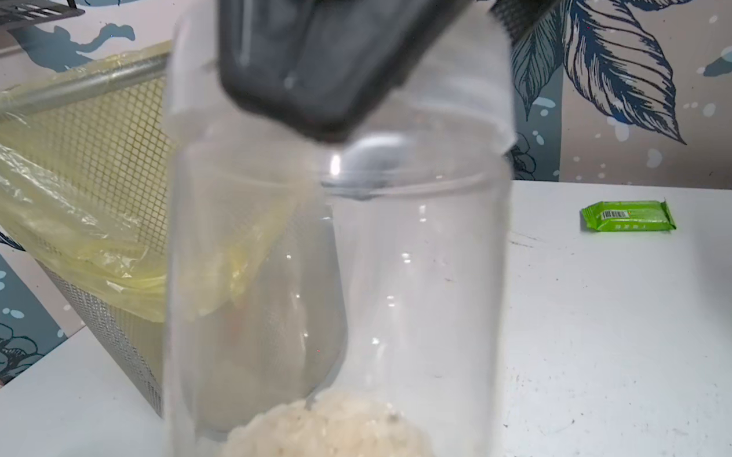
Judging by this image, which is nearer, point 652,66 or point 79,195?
point 79,195

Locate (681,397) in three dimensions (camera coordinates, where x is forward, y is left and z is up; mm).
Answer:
(309, -230, -119)

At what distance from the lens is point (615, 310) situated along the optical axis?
38.8 cm

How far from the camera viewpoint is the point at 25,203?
0.591 feet

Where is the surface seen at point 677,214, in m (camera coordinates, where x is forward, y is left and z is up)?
(0.500, -0.356, 0.013)

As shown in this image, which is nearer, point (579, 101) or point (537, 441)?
point (537, 441)

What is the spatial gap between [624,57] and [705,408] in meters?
0.41

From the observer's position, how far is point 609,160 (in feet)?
2.04

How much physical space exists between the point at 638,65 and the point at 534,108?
0.415 feet

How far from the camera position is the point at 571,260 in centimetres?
45.9

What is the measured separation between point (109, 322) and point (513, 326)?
34.7cm

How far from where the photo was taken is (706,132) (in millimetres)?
551

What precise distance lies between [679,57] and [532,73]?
0.16 meters

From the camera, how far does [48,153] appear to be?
0.18 meters

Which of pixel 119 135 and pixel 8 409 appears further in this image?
pixel 8 409

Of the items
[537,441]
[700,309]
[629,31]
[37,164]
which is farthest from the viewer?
[629,31]

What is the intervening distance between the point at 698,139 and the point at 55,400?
836mm

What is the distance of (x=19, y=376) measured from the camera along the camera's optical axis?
0.43 meters

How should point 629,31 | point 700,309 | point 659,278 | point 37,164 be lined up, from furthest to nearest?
1. point 629,31
2. point 659,278
3. point 700,309
4. point 37,164

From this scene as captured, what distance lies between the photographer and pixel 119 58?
178mm

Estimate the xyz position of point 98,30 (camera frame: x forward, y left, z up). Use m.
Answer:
(0.542, 0.386, 0.266)

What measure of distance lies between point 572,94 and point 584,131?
5.4 centimetres

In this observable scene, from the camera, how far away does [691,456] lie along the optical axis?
27.3cm
